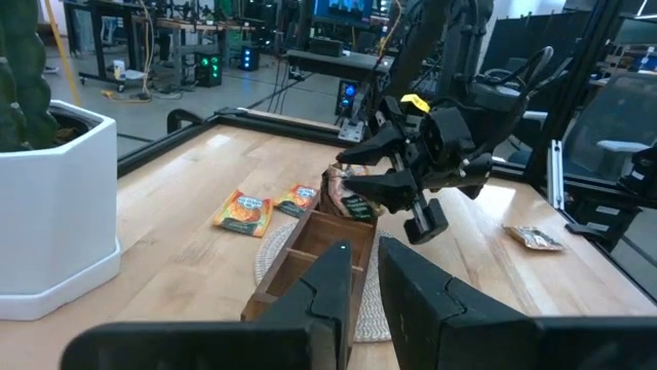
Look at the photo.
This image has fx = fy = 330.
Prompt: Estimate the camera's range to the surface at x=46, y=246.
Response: ~244 mm

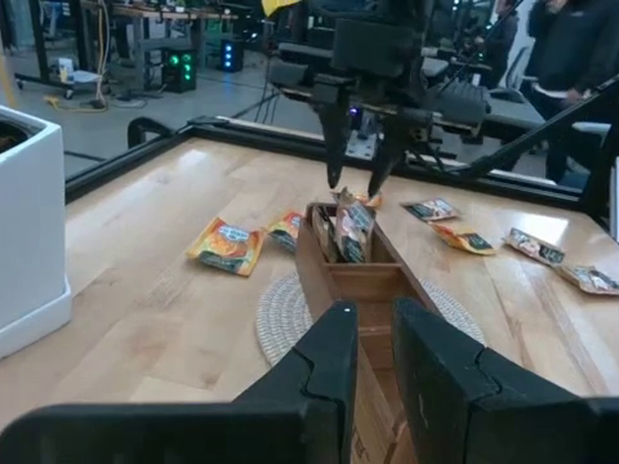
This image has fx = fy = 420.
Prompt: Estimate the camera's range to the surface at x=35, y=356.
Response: ~291 mm

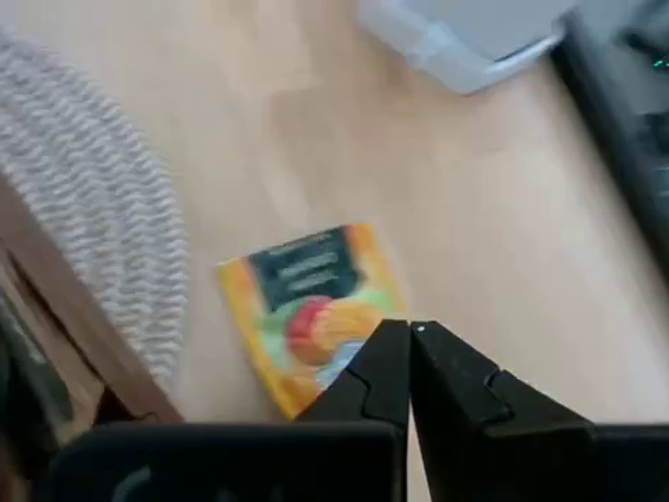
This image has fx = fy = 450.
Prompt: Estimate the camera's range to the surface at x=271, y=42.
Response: ~225 mm

